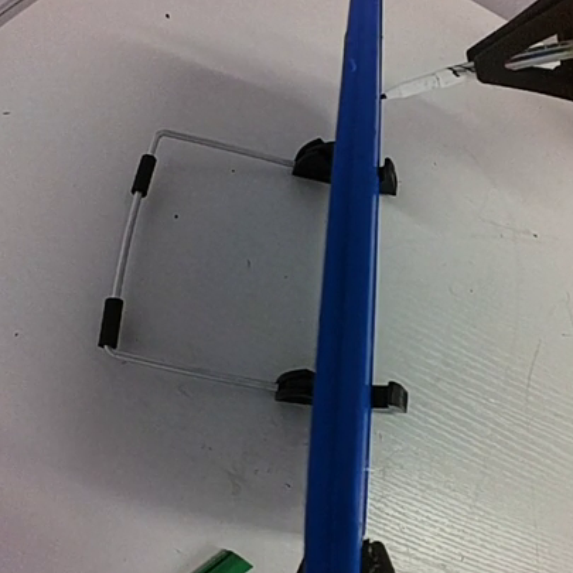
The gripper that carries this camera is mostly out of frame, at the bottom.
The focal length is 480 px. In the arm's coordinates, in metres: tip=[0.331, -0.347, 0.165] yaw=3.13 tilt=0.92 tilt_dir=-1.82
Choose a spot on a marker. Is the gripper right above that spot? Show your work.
Marker: pixel (555, 53)
Spot straight below the gripper: (264, 537)
Gap right in the image ≈ 0.111 m
Gap up in the image ≈ 0.220 m
Image right, in the arm's axes = (cos(yaw), sin(yaw)) = (cos(3.13), sin(3.13)) = (-1.000, 0.012)
Image up, in the arm's axes = (-sin(yaw), cos(yaw)) = (-0.012, -1.000)
Move = gap right * image right + gap up * image up = 0.111 * (-1.000, 0.012) + 0.220 * (-0.012, -1.000) = (-0.114, -0.219) m
New position = tip + move = (0.331, -0.347) + (-0.114, -0.219) = (0.217, -0.566) m
Distance to move = sqrt((-0.114)^2 + (-0.219)^2) = 0.247 m
Lined up (within 0.02 m)? 0.247 >= 0.02, so no
